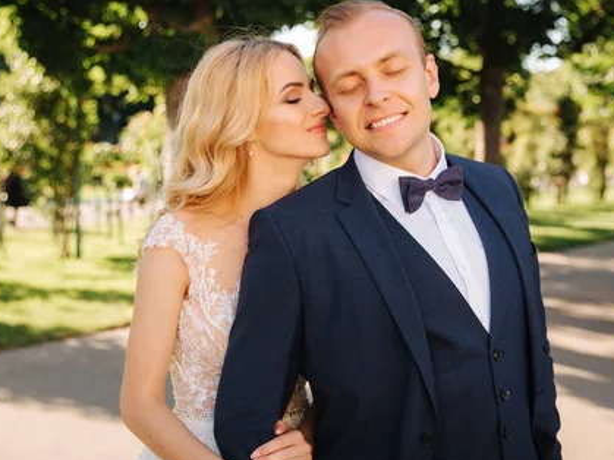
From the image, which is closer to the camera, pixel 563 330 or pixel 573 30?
pixel 563 330

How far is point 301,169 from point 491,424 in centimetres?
95

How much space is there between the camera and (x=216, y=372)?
2.39 m

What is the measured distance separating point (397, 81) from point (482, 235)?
473 mm

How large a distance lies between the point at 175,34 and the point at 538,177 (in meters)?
26.9

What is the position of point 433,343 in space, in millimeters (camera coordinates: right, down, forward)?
(307, 277, 1939)

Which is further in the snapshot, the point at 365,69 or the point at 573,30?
the point at 573,30

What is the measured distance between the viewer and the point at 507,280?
2.08 meters

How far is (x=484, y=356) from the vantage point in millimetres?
1964

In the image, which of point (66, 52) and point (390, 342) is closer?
point (390, 342)

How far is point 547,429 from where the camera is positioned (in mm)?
2143

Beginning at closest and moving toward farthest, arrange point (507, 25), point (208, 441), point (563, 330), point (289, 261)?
point (289, 261)
point (208, 441)
point (563, 330)
point (507, 25)

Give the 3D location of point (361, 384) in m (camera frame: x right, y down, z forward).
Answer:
(0.13, 0.37, 1.93)

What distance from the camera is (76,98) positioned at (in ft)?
43.4

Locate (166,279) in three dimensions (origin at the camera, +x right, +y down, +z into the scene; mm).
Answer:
(-392, 137, 2233)

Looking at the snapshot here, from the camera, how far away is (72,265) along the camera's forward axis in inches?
524

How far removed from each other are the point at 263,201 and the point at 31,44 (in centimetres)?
736

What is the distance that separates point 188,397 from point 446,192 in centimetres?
102

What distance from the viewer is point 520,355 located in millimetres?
2077

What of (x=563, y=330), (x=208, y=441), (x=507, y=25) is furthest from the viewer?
(x=507, y=25)

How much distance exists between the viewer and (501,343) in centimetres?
199

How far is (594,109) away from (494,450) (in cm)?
2438

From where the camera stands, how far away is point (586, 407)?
6068 millimetres
